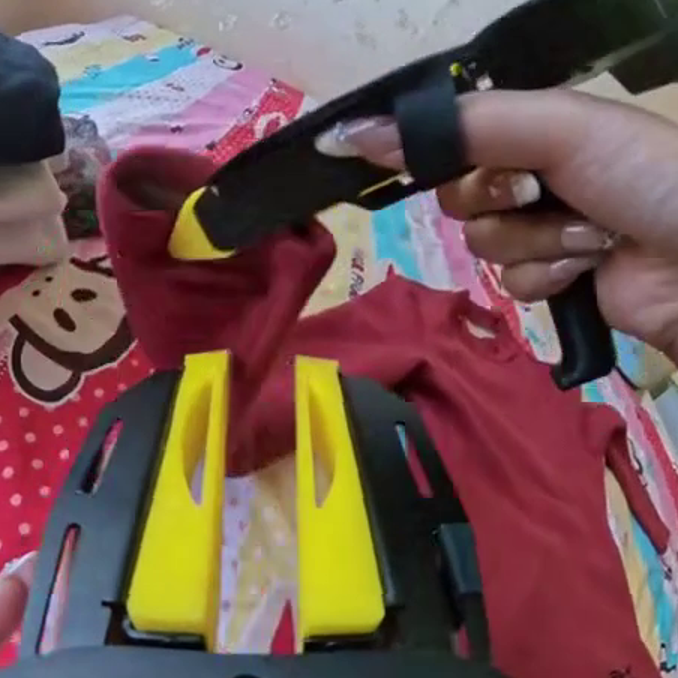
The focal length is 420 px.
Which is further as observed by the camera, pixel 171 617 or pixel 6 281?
pixel 6 281

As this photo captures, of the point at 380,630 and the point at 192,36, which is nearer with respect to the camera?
the point at 380,630

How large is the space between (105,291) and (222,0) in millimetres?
1311

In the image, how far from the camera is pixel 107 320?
0.335 metres

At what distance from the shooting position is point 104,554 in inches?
2.40

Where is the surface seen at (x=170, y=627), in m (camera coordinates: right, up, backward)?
(-0.026, -0.047, -0.054)

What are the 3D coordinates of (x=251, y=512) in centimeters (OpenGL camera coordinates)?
(-6.3, -12.8, -29.3)

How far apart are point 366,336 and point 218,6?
130.0 cm

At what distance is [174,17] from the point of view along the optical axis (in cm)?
112.3

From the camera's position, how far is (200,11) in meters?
1.118

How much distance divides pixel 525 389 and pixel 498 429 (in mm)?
198

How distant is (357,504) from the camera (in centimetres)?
8.0

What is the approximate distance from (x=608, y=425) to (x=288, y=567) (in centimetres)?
73.0

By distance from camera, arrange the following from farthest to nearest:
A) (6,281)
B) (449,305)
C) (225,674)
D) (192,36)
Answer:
(192,36) → (449,305) → (6,281) → (225,674)

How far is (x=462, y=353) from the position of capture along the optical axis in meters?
0.624

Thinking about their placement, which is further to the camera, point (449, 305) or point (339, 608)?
point (449, 305)

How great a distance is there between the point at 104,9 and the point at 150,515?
1.724 m

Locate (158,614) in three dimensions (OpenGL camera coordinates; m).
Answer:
(-0.028, -0.044, -0.055)

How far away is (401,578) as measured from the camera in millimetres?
68

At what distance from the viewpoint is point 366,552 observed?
7.2 centimetres

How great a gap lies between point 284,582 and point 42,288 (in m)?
0.317

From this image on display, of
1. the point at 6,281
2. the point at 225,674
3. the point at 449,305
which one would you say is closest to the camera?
the point at 225,674

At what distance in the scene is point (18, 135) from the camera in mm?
219
